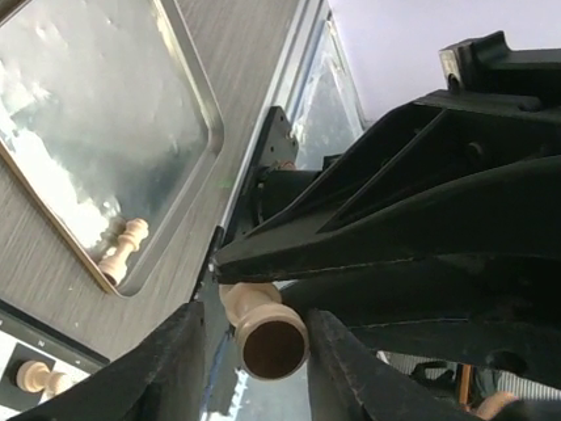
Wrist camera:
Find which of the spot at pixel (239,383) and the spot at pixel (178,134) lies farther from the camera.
the spot at pixel (239,383)
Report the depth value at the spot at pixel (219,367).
about 19.7 inches
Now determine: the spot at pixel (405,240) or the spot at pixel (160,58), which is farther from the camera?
the spot at pixel (160,58)
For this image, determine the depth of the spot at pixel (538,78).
about 5.8 inches
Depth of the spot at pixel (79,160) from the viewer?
about 13.4 inches
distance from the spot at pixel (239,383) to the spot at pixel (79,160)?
about 11.4 inches
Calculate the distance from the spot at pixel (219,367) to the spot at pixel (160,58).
about 10.5 inches
